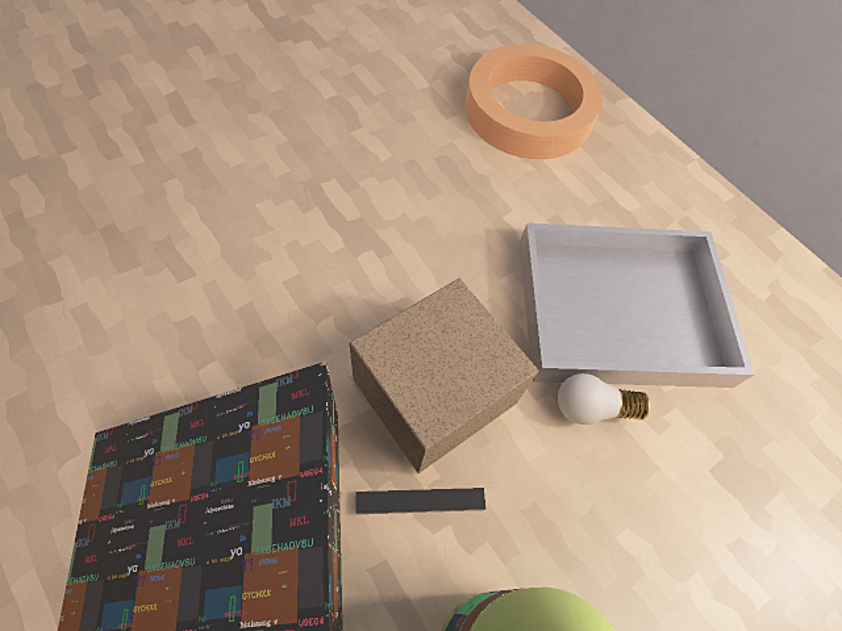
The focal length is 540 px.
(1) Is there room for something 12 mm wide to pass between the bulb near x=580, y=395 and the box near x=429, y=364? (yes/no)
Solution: yes
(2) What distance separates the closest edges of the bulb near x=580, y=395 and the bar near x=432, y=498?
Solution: 63 mm
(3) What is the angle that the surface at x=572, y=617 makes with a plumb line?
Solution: 29 deg
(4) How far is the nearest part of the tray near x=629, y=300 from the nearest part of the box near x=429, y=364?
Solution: 19 mm
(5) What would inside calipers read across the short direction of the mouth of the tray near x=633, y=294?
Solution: 97 mm
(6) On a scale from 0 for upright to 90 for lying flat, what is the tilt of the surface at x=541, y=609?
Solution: 29 deg
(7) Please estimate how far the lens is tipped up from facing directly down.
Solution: 28 deg
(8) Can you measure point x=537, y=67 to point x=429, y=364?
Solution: 309 mm
